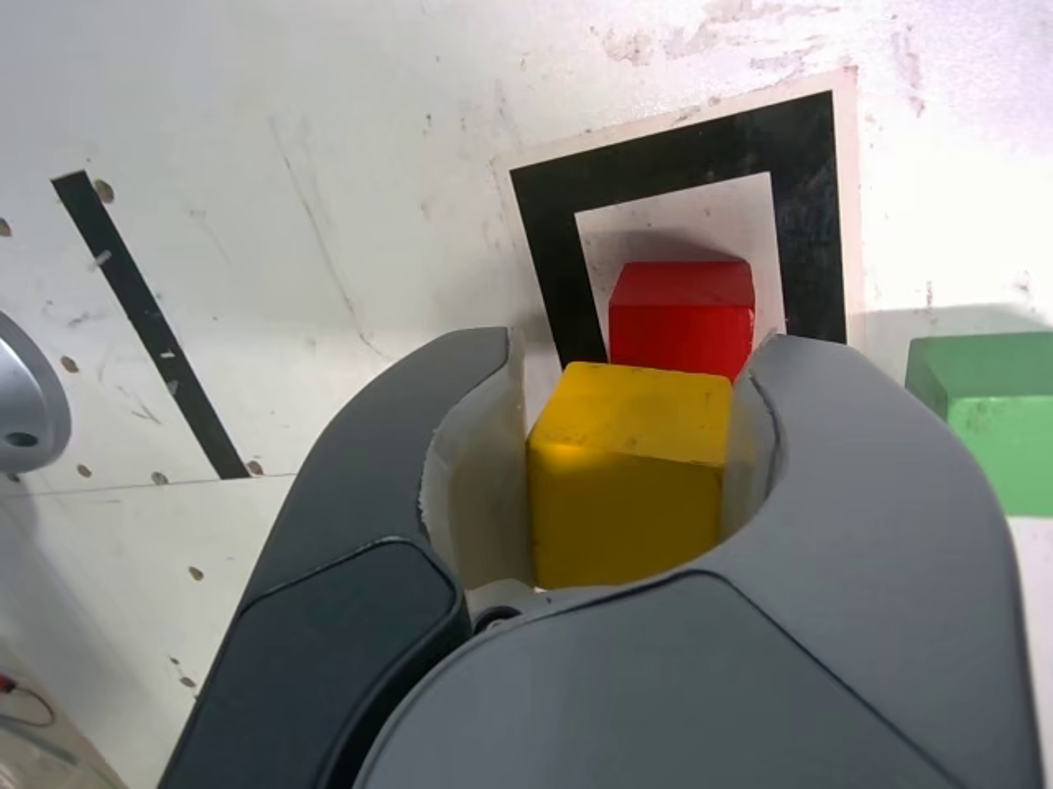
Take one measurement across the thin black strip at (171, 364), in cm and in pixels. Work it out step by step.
Physical span ~ 14.9 cm
Edge pixels: (67, 176), (234, 478)
Span in pixels = sqrt((234 - 67)**2 + (478 - 176)**2) = 345 px
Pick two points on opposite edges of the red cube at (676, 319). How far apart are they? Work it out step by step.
Physical span ~ 4.0 cm
Edge pixels: (607, 319), (754, 319)
Span in pixels = 754 - 607 = 147 px
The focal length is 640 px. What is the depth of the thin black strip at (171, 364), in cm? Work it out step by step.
Distance = focal length * physical span / span in pixels = 640 * 14.9 / 345 = 27.6 cm
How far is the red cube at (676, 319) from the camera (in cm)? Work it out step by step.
Distance = focal length * physical span / span in pixels = 640 * 4.0 / 147 = 17.4 cm
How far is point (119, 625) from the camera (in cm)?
41.9
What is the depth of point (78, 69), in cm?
23.4
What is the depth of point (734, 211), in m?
0.200
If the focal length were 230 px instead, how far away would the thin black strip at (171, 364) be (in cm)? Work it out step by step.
Distance = focal length * physical span / span in pixels = 230 * 14.9 / 345 = 9.9 cm
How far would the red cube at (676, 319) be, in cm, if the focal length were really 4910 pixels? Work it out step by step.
Distance = focal length * physical span / span in pixels = 4910 * 4.0 / 147 = 133.6 cm
